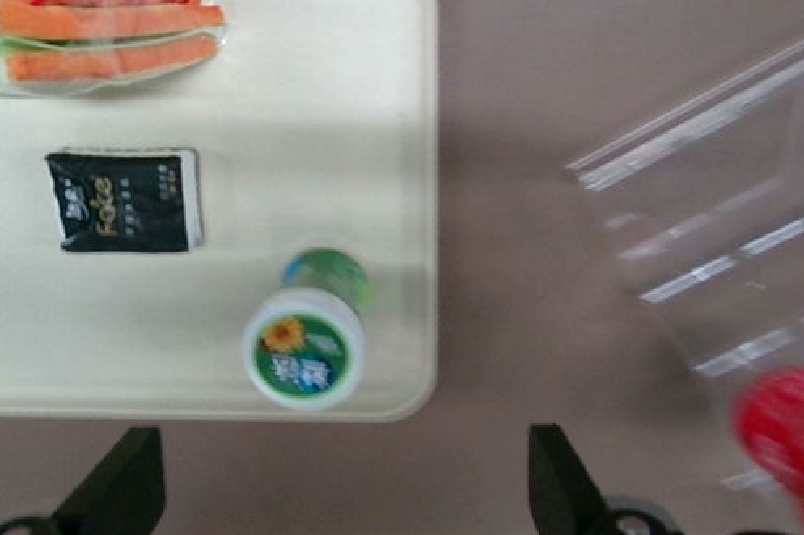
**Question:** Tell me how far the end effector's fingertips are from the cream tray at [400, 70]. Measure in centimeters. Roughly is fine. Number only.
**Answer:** 22

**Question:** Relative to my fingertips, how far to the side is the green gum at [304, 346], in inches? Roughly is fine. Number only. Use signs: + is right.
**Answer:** -1

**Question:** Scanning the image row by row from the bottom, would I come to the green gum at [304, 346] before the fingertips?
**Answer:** no

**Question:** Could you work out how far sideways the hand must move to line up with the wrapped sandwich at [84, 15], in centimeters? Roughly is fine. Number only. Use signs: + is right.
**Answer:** -11

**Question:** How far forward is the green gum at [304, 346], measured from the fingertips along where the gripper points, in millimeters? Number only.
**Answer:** 124

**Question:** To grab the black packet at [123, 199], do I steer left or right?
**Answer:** left

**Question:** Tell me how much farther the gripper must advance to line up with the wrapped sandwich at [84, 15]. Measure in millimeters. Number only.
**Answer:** 111

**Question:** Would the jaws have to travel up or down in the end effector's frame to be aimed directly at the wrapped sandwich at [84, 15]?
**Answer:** up

